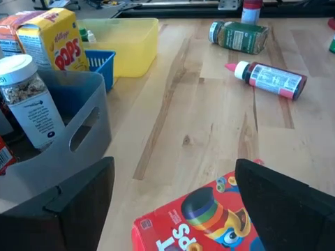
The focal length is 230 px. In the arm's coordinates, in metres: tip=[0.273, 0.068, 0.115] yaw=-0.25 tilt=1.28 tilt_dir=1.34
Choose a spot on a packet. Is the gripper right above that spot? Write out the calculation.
Packet: at (204, 219)
Going straight down, the gripper lands at: (179, 241)
Offset right in the image ≈ 0.020 m
Offset up in the image ≈ 0.013 m
Image right, in the arm's axes = (cos(yaw), sin(yaw)) = (cos(-0.25), sin(-0.25)) = (0.969, -0.247)
Image up, in the arm's axes = (-sin(yaw), cos(yaw)) = (0.247, 0.969)
Move = offset right · image right + offset up · image up = 0.020 · (0.969, -0.247) + 0.013 · (0.247, 0.969) = (0.023, 0.008) m
New position = tip + move = (0.273, 0.068) + (0.023, 0.008) = (0.296, 0.076) m
Distance to move = √(0.023² + 0.008²) = 0.024 m
Lined up (within 0.02 m)? 0.024 ≥ 0.02, so no
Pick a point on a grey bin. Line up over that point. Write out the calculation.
Grey bin: at (34, 173)
Going straight down, the gripper lands at: (179, 241)
Offset right in the image ≈ -0.108 m
Offset up in the image ≈ 0.044 m
Image right, in the arm's axes = (cos(yaw), sin(yaw)) = (cos(-0.25), sin(-0.25)) = (0.969, -0.247)
Image up, in the arm's axes = (-sin(yaw), cos(yaw)) = (0.247, 0.969)
Move = offset right · image right + offset up · image up = -0.108 · (0.969, -0.247) + 0.044 · (0.247, 0.969) = (-0.094, 0.069) m
New position = tip + move = (0.273, 0.068) + (-0.094, 0.069) = (0.179, 0.137) m
Distance to move = √((-0.094)² + 0.069²) = 0.117 m
Lined up to begin with (within 0.02 m)? 0.117 ≥ 0.02, so no
